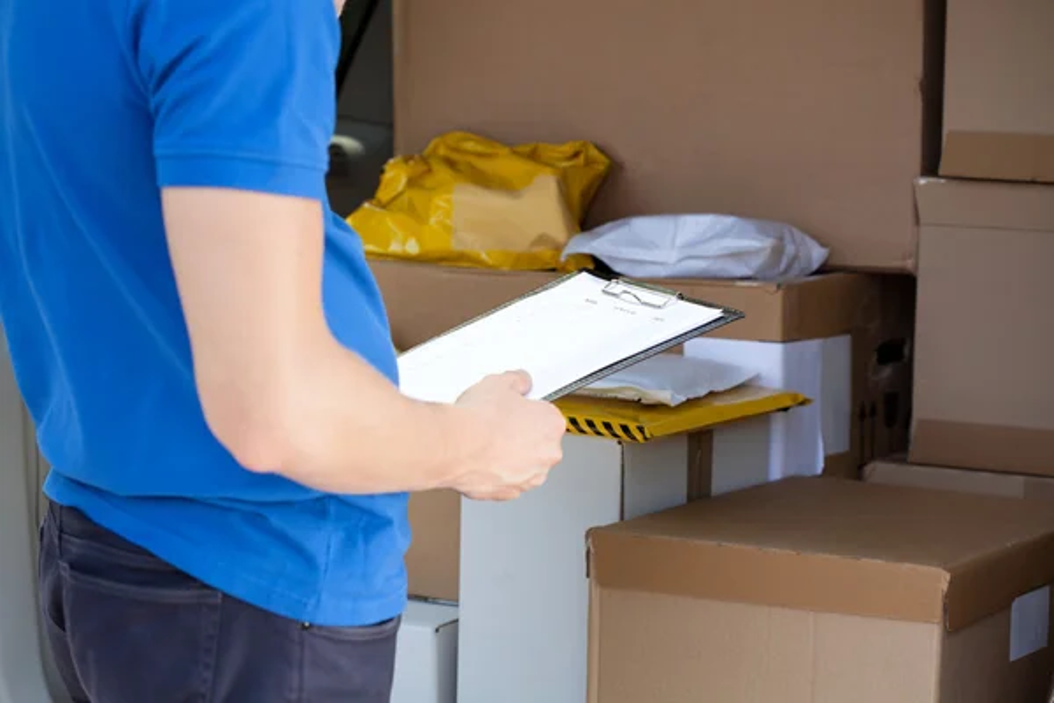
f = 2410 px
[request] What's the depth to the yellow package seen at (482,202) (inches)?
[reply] 112.3in
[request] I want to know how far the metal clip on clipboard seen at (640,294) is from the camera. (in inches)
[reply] 77.8in
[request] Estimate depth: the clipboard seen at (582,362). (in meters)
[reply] 1.837m
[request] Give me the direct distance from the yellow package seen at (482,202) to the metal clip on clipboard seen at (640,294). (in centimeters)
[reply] 89.7cm
